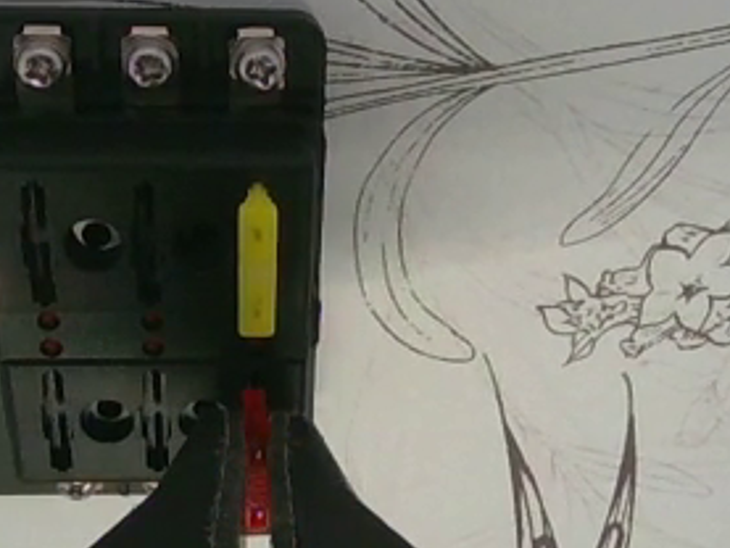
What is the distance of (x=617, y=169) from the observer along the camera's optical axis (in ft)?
0.553

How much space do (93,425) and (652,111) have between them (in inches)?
3.91

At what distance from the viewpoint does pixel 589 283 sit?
17.8cm

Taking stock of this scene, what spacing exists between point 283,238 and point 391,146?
0.029 metres

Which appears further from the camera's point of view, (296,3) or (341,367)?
(341,367)

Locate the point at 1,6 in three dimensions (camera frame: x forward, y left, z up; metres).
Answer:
(0.141, 0.051, 0.037)

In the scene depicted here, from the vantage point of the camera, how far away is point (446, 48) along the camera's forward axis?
15.6 centimetres

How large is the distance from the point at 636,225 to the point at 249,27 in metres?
0.072

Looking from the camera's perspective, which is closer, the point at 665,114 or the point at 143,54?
the point at 143,54

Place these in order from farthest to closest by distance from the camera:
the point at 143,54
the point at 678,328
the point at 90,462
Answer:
the point at 678,328, the point at 90,462, the point at 143,54

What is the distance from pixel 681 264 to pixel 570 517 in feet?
0.182

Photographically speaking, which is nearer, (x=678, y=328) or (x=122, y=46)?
(x=122, y=46)

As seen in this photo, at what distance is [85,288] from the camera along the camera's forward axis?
0.473ft

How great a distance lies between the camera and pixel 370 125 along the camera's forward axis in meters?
0.160

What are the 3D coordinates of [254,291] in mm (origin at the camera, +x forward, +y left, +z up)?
(143, 16, -2)

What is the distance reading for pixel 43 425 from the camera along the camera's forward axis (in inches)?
6.18

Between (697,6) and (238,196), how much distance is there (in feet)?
0.243

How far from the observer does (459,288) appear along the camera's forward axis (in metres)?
0.175

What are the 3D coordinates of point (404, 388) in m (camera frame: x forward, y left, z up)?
(0.183, -0.007, -0.020)

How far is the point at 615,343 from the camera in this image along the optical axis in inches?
7.24

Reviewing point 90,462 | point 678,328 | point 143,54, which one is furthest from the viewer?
point 678,328

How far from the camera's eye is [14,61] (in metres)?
0.139
